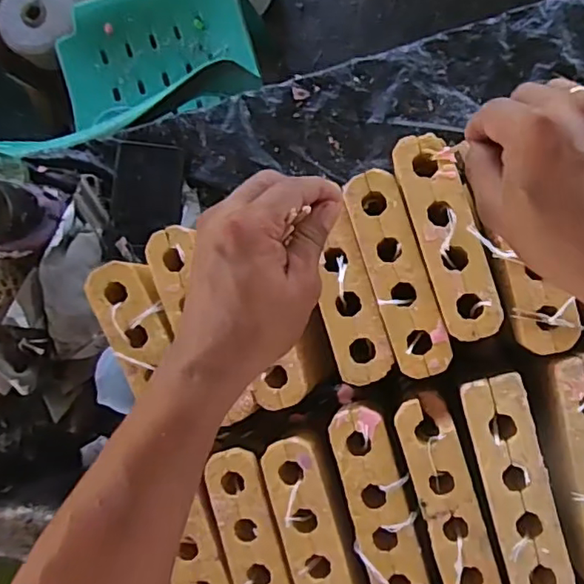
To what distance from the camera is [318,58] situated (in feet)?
4.392

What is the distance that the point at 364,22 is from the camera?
4.405 feet

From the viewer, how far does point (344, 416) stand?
42.8 cm

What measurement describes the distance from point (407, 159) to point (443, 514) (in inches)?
10.59

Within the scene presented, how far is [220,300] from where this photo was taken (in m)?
0.311

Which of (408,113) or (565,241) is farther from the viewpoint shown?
(408,113)

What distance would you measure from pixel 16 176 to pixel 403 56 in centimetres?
45.9

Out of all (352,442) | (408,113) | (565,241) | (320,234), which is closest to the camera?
(565,241)

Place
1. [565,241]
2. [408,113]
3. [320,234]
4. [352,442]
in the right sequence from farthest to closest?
[408,113] > [352,442] > [320,234] > [565,241]

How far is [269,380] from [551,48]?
1.526 ft

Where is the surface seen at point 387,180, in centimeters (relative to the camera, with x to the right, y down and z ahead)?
(7.8, -8.6, 41.7)

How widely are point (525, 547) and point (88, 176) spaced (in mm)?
593

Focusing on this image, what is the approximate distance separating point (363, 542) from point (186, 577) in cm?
14.2

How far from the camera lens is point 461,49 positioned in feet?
1.959

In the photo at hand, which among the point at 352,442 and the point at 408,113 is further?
the point at 408,113

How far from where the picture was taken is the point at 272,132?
64.6 cm

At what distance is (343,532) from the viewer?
1.399 ft

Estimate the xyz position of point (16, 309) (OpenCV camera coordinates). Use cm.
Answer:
(-28.2, 1.7, 64.3)

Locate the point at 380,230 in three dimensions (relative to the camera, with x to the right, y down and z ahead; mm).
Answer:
(73, -48, 420)

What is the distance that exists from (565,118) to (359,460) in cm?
28.3

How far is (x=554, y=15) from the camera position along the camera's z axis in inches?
22.27

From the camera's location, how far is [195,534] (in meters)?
0.449
